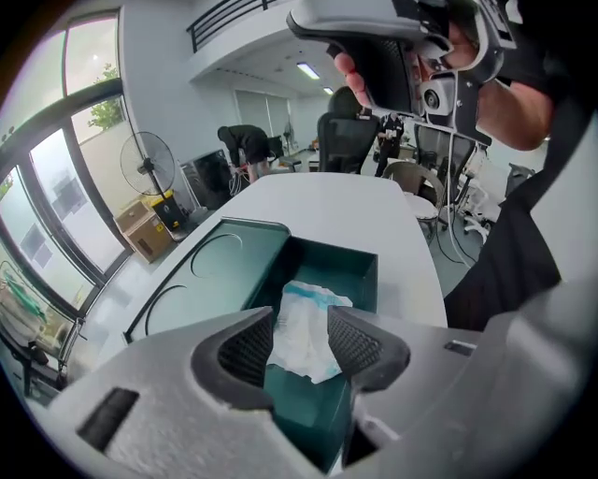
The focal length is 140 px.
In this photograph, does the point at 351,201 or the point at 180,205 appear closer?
the point at 351,201

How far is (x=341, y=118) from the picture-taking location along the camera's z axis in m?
0.59

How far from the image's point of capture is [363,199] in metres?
0.39

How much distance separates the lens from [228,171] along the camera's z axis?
219.8cm

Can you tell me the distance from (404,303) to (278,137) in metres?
5.27

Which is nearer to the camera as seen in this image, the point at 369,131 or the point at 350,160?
the point at 369,131

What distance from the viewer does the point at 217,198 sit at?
215.6 cm

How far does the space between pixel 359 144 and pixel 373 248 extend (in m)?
0.84

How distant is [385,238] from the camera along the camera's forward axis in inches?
10.84

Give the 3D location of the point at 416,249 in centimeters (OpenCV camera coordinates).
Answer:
(23.7, 2.4, 24.0)

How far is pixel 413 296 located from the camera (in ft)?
0.59

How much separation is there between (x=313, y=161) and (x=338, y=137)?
1.42m

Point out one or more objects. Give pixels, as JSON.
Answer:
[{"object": "packet", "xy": [313, 304]}]

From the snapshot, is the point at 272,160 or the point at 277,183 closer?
the point at 277,183

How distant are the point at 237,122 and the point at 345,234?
4.22 meters

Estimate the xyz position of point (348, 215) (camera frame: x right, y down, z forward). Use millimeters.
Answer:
(124, -57, 346)

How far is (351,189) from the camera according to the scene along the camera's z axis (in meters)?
0.45

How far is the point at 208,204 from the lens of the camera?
2.13 m
